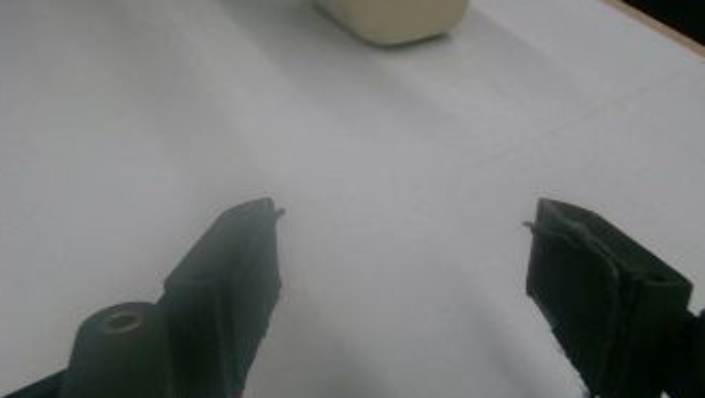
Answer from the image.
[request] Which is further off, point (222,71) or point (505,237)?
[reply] I think point (222,71).
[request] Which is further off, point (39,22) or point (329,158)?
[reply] I think point (39,22).
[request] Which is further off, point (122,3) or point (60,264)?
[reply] I think point (122,3).
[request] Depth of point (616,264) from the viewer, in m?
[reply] Estimated at 0.072 m.
